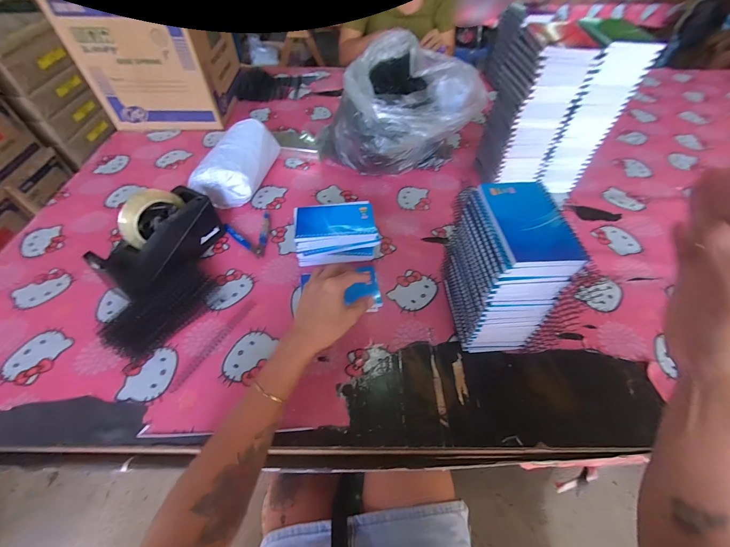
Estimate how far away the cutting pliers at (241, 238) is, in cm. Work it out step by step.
Edges: (224, 229), (270, 229)
Physical size across the line of sight: about 8.8 cm
Apparent size = 270 - 224 = 46 px
Focal length: about 310 px
Distance = focal length * physical size / apparent size = 310 * 8.8 / 46 = 59.3 cm
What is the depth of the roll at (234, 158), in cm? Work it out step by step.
Edges: (268, 129), (210, 199)
Physical size across the line of sight: about 19.5 cm
Apparent size = sqrt((268 - 210)^2 + (199 - 129)^2) = 91 px
Distance = focal length * physical size / apparent size = 310 * 19.5 / 91 = 66.4 cm
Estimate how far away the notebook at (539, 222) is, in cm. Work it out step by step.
Edges: (479, 187), (586, 259)
Physical size across the line of sight: about 14.7 cm
Apparent size = sqrt((586 - 479)^2 + (259 - 187)^2) = 129 px
Distance = focal length * physical size / apparent size = 310 * 14.7 / 129 = 35.3 cm
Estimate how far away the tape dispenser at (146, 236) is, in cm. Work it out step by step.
Edges: (198, 192), (114, 288)
Physical size across the line of sight: about 21.2 cm
Apparent size = sqrt((198 - 114)^2 + (288 - 192)^2) = 128 px
Distance = focal length * physical size / apparent size = 310 * 21.2 / 128 = 51.3 cm
